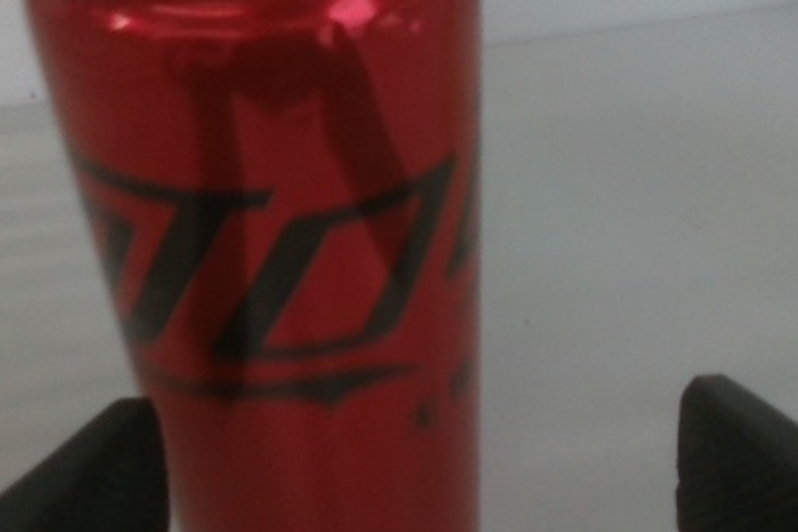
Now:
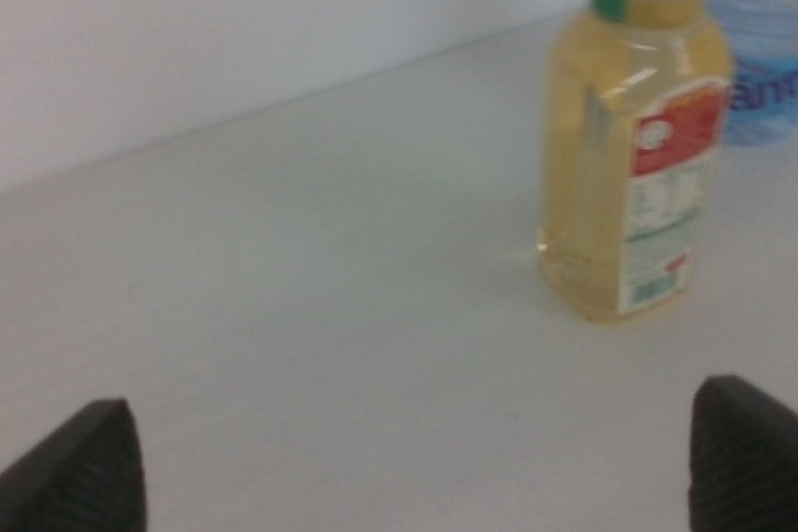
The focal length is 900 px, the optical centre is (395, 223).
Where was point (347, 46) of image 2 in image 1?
out of view
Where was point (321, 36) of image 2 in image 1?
out of view
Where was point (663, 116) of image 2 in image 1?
out of view
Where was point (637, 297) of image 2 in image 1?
out of view
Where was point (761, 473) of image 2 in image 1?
on the gripper
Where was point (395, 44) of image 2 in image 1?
out of view
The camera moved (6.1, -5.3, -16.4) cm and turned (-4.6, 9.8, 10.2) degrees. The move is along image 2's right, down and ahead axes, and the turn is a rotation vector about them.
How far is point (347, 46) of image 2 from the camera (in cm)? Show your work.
In image 1: out of view, so can't triangulate
Estimated depth ≈ 56.5 cm
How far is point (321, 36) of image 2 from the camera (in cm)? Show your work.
In image 1: out of view, so can't triangulate
Estimated depth ≈ 55.3 cm
